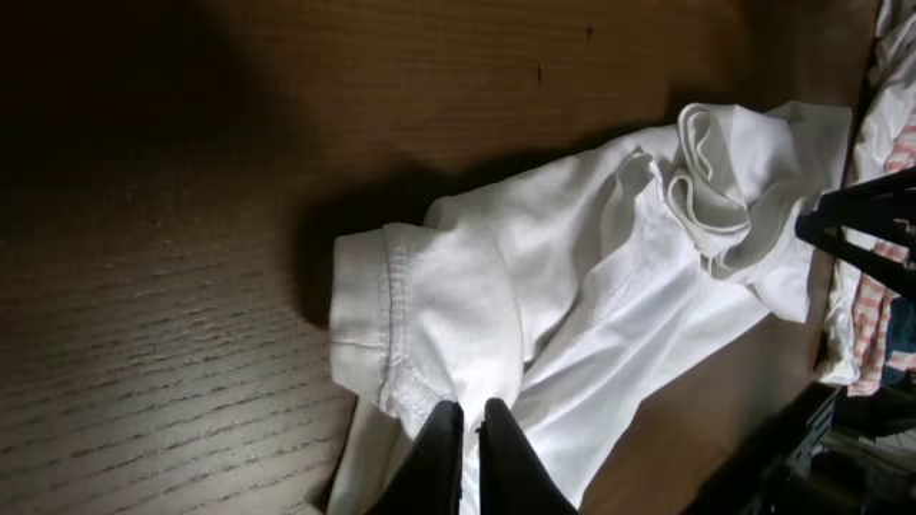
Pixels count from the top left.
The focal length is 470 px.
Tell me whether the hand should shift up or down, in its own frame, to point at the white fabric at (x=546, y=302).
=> Down.
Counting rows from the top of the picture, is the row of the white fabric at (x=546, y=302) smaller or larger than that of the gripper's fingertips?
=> Smaller.
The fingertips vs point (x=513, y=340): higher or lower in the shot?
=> Lower.
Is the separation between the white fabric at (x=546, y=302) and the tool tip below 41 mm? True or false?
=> False.
